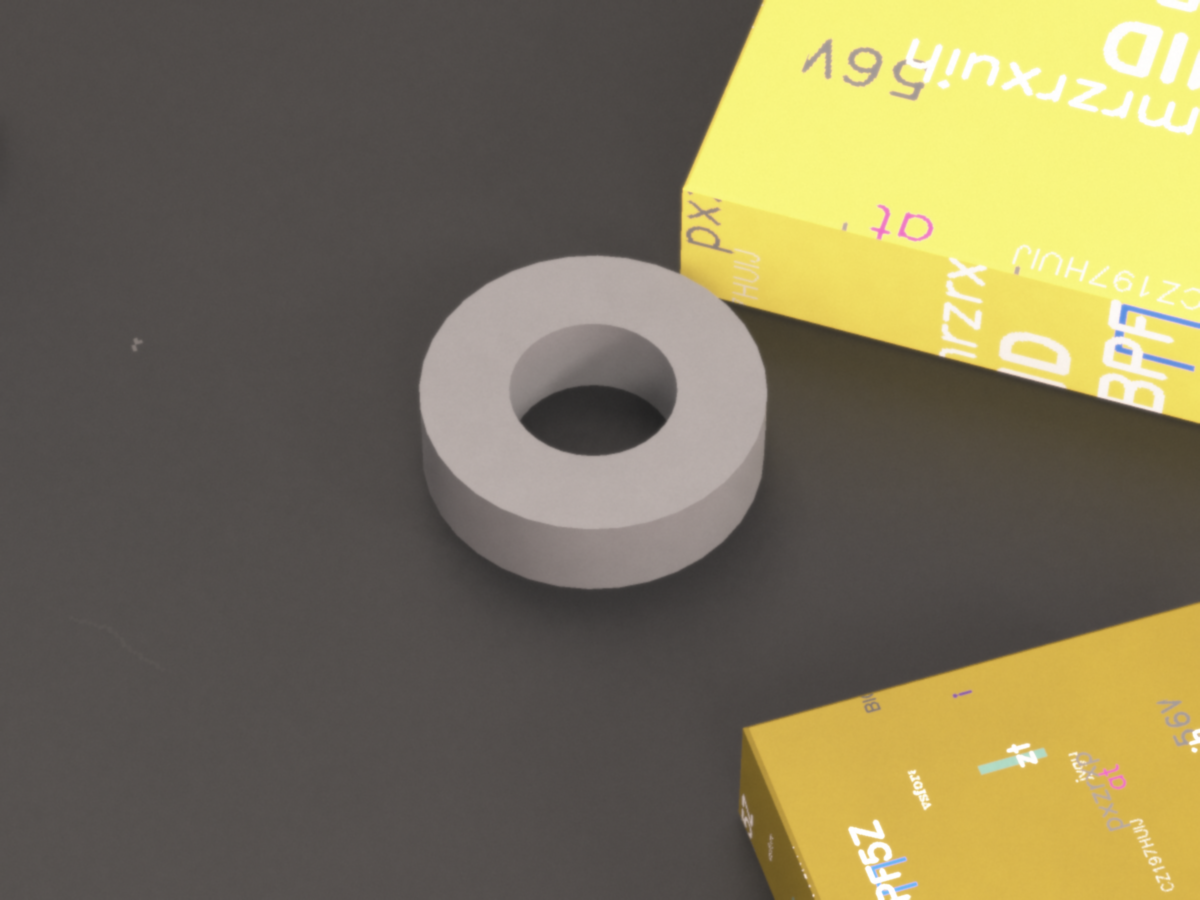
How far back from the lens is the spot at pixel (935,402) in inches? The spot at pixel (935,402) appears at a camera distance of 33.5 inches.
Find the distance between the spot at pixel (822,812) and the camera. [inches] The camera sees the spot at pixel (822,812) at a depth of 29.9 inches.
Let me check the distance from the spot at pixel (639,232) to the spot at pixel (1169,251). [inches] Between the spot at pixel (639,232) and the spot at pixel (1169,251), the distance is 4.3 inches.
